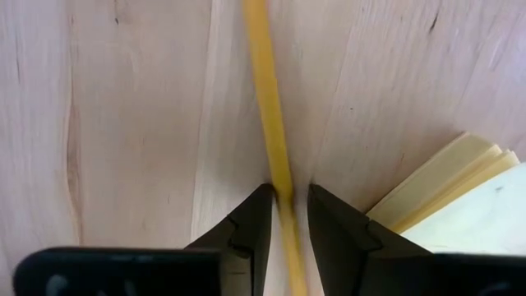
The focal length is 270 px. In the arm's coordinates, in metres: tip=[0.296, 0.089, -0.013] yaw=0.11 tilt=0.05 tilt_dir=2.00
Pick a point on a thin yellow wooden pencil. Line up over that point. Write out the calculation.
Thin yellow wooden pencil: pixel (271, 141)
Where the gripper would land: (290, 197)
Error right in the picture ≈ -0.008 m
Error up in the picture ≈ 0.025 m
Picture right, in the arm's axes = (cos(yaw), sin(yaw)) = (cos(0.11), sin(0.11)) = (0.994, 0.110)
Picture up, in the arm's axes = (-sin(yaw), cos(yaw)) = (-0.110, 0.994)
Move = error right × picture right + error up × picture up = -0.008 × (0.994, 0.110) + 0.025 × (-0.110, 0.994) = (-0.011, 0.024) m
Target = tip + move = (0.296, 0.089) + (-0.011, 0.024) = (0.285, 0.113) m
Distance to move = √((-0.011)² + 0.024²) = 0.026 m
Lined up to begin with (within 0.02 m)? 0.026 ≥ 0.02, so no
